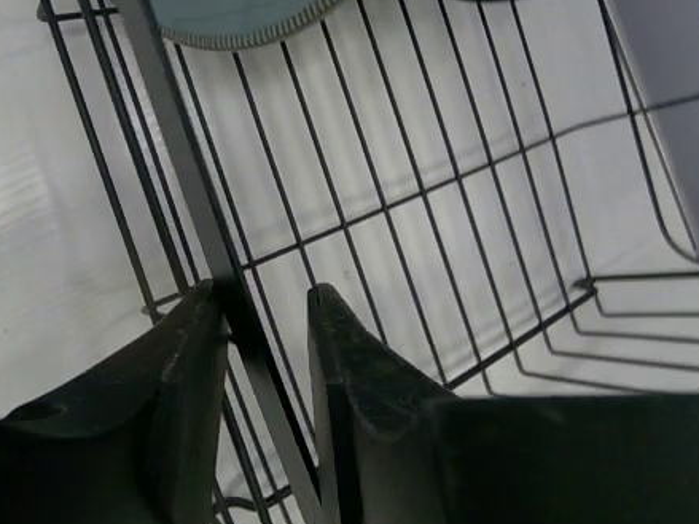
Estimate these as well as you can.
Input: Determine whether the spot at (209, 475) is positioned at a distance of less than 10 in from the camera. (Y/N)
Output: Y.
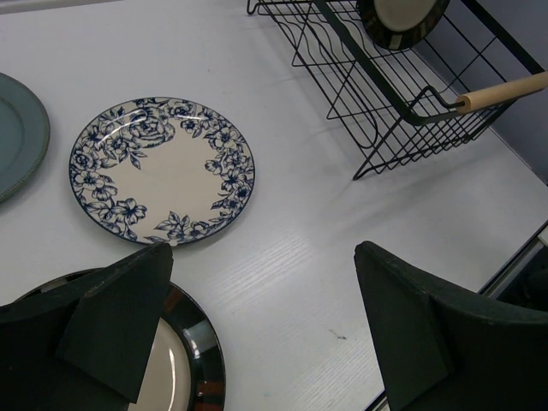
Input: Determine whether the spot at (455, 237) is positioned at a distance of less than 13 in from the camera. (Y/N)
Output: N.
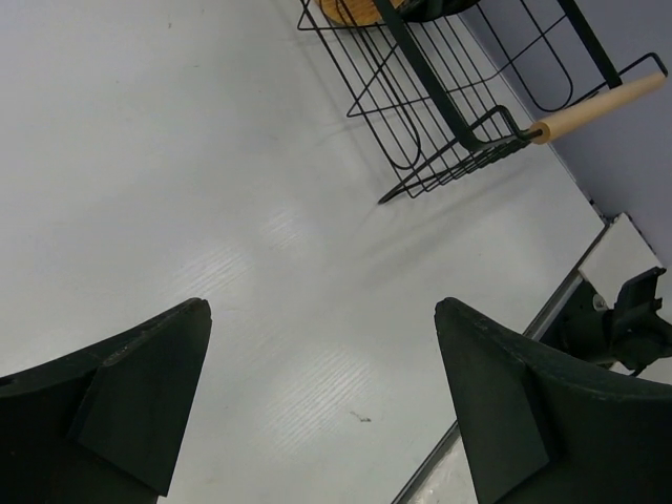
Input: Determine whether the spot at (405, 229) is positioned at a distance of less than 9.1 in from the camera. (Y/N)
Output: N.
